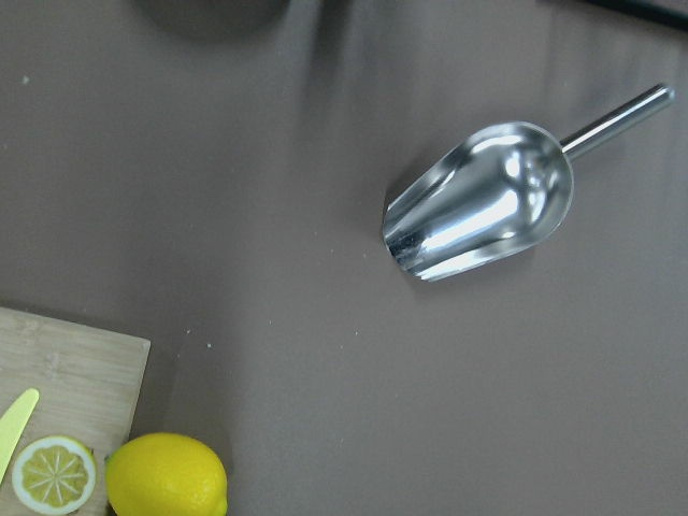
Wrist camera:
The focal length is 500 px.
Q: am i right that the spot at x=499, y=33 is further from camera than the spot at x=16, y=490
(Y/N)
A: Y
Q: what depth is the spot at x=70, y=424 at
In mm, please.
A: 370
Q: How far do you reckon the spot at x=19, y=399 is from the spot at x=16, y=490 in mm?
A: 65
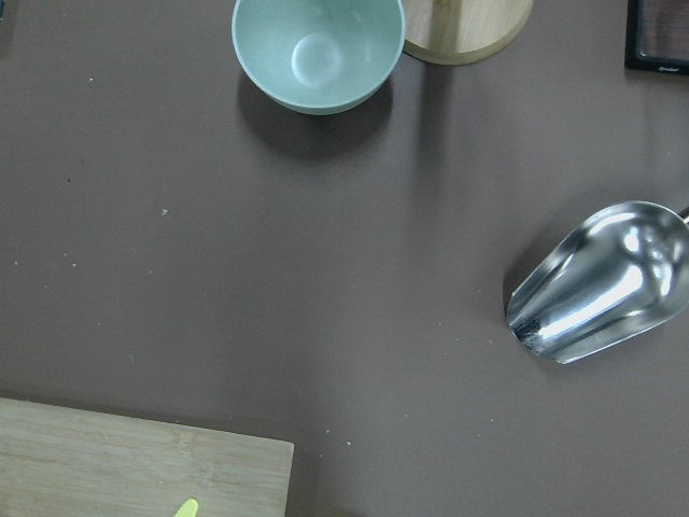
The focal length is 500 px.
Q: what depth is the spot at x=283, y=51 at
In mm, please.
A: 431
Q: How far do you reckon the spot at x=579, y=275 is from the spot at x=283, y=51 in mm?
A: 309
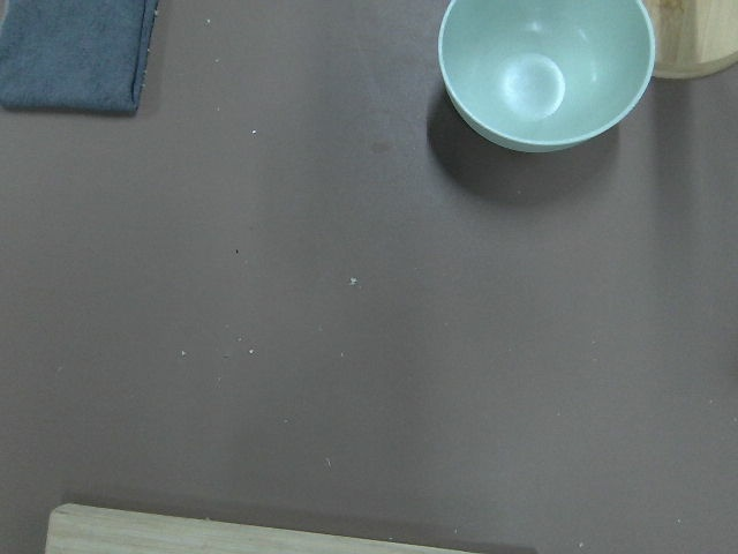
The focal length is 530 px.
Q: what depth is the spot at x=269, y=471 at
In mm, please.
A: 371
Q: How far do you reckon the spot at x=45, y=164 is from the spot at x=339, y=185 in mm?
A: 236
